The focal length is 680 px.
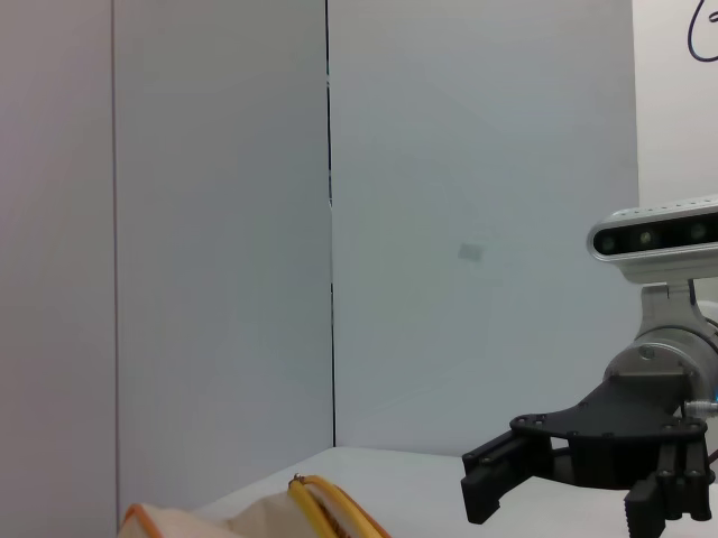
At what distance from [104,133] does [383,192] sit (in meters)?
0.446

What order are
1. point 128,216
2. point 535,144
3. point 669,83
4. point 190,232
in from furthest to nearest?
point 669,83 > point 535,144 > point 190,232 > point 128,216

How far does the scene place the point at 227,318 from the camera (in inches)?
29.51

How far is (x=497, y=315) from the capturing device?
2.951 ft

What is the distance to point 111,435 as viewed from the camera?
0.591m

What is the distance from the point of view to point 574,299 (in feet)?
2.825

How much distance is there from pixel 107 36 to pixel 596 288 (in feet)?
2.020

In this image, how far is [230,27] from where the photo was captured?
765 millimetres

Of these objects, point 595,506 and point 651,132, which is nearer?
point 595,506

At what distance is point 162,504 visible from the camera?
0.644 m

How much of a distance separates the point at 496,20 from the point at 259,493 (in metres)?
0.654

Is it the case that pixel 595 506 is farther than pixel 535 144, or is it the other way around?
pixel 535 144

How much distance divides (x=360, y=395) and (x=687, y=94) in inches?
37.54

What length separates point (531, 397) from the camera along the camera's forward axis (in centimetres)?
88.0

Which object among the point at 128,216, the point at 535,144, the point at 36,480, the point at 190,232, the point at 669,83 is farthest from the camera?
the point at 669,83

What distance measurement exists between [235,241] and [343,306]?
0.259 meters

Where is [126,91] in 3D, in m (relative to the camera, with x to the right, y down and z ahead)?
(-0.201, -0.162, 0.616)

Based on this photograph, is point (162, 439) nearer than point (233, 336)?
Yes

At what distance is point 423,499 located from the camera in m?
0.722

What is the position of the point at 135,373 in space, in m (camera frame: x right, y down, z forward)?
(-0.195, 0.092, 0.618)

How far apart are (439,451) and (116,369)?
0.488m

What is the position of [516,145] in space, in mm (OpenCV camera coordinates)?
(214, -165, 888)

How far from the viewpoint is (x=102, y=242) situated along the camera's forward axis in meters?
0.586
